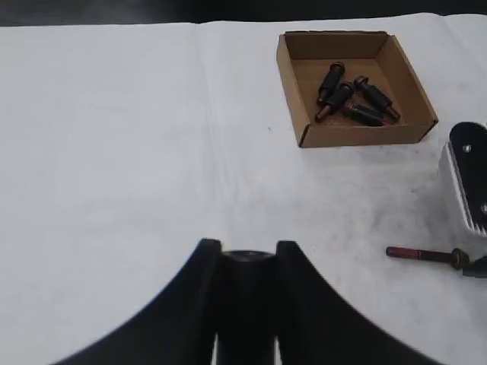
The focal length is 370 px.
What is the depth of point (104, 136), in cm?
40.9
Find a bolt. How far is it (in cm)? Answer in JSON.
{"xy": [422, 255], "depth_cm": 35.8}
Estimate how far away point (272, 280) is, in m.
0.107
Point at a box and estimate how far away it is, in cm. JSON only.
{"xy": [304, 84], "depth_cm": 48.6}
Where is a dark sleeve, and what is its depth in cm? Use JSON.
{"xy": [247, 266], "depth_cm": 10.5}
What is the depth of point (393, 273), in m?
0.356
